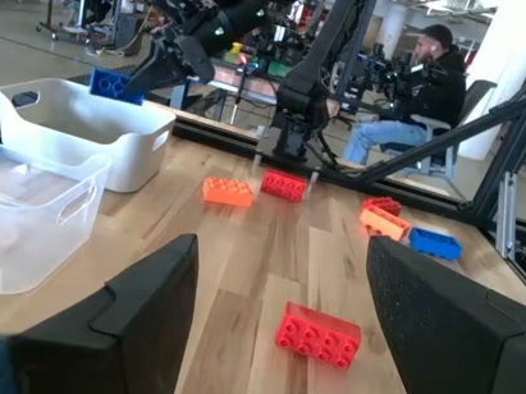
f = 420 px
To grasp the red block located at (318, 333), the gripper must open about 0.036 m.
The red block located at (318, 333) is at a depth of 0.323 m.
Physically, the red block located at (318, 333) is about 0.063 m in length.
